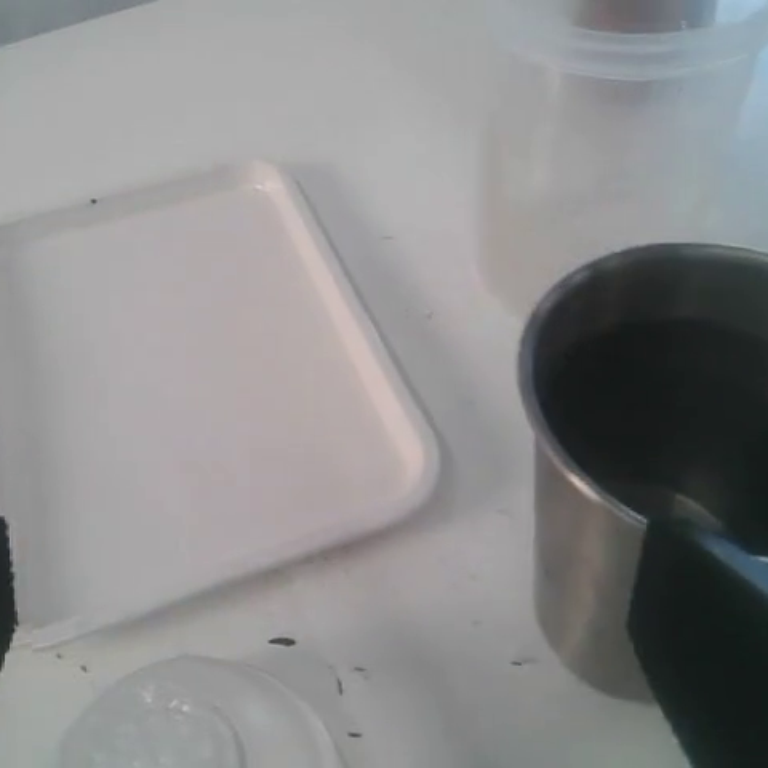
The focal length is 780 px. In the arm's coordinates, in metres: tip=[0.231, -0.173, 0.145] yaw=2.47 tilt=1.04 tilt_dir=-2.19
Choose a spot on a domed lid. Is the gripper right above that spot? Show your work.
Domed lid: pixel (192, 730)
Going straight down, the gripper lands: below the picture
Error right in the picture ≈ -0.044 m
Error up in the picture ≈ 0.004 m
Picture right, in the arm's axes = (cos(yaw), sin(yaw)) = (cos(2.47), sin(2.47)) = (-0.783, 0.622)
Picture up, in the arm's axes = (-sin(yaw), cos(yaw)) = (-0.622, -0.783)
Move = error right × picture right + error up × picture up = -0.044 × (-0.783, 0.622) + 0.004 × (-0.622, -0.783) = (0.032, -0.030) m
New position = tip + move = (0.231, -0.173) + (0.032, -0.030) = (0.263, -0.203) m
Distance to move = √(0.032² + (-0.030)²) = 0.044 m
Lined up (within 0.02 m)? 0.044 ≥ 0.02, so no
